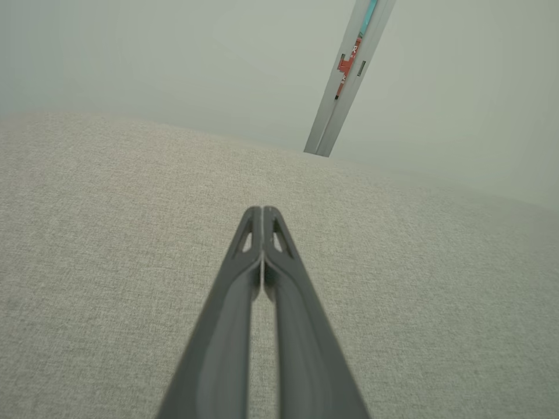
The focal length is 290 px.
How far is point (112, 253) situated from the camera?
205mm

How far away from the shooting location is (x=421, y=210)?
1.305 ft

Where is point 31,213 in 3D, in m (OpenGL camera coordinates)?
(-0.206, -0.004, -0.211)

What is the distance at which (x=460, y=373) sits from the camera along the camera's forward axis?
22.0cm

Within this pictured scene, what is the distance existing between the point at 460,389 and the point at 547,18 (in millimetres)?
865

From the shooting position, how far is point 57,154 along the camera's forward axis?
28.4 centimetres

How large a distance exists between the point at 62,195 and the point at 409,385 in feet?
1.035

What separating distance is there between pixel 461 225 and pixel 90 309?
1.399 ft

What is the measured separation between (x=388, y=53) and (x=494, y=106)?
0.335m

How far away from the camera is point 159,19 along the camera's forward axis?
58.3 cm

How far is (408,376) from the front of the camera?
0.205 m

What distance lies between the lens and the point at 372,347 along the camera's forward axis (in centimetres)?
21.3

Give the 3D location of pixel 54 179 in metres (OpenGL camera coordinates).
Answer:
(-0.218, 0.029, -0.250)

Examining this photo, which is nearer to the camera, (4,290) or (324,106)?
(4,290)

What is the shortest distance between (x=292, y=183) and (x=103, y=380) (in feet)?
0.897

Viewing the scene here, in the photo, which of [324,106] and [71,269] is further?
[324,106]

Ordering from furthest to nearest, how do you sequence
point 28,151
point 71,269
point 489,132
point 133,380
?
point 489,132 > point 28,151 > point 71,269 > point 133,380

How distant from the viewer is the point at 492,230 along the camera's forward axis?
41.1cm

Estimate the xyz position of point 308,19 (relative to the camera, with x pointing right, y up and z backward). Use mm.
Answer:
(64, 420, -614)

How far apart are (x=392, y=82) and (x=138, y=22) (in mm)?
614

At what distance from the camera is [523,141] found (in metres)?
0.838

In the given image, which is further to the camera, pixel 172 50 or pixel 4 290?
pixel 172 50

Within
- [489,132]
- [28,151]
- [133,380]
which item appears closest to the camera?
[133,380]
